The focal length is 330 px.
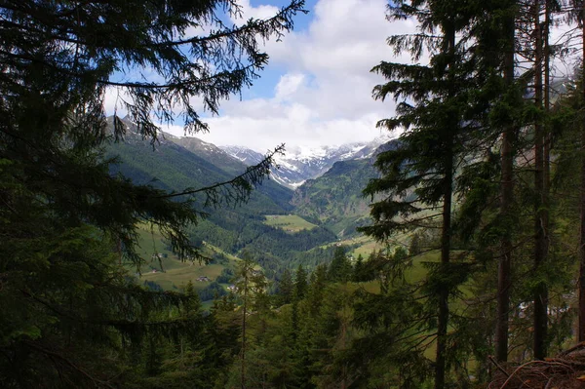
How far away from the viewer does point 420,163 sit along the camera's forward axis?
25.2 ft

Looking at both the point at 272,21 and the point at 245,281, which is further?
the point at 245,281

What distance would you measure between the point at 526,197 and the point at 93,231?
24.4 ft

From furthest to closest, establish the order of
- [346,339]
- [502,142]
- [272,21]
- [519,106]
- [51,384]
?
[346,339] → [502,142] → [519,106] → [272,21] → [51,384]

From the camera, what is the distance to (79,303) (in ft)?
19.6

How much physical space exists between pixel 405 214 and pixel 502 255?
7.26 ft

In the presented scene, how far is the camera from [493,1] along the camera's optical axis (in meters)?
6.71

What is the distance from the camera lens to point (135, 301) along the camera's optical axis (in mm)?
5504

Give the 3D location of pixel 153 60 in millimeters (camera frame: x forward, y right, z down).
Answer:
(4695, -1972, -1896)

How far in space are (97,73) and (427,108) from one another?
644 cm

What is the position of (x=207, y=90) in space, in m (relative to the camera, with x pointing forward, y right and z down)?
(5.14, -1.33, -1.62)

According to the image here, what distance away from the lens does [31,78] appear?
4230mm

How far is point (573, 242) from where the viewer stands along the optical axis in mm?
11945

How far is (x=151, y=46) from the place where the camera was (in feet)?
15.4

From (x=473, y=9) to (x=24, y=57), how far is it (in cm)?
815

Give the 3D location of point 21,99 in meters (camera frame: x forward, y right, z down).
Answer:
(3.84, -3.14, -1.10)

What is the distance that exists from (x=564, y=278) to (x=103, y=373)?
7.42m

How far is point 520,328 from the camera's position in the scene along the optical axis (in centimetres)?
823

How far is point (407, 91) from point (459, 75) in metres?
1.20

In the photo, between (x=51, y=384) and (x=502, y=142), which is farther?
(x=502, y=142)

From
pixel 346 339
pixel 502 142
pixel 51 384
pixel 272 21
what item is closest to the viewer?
pixel 51 384

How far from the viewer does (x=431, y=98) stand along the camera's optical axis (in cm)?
808
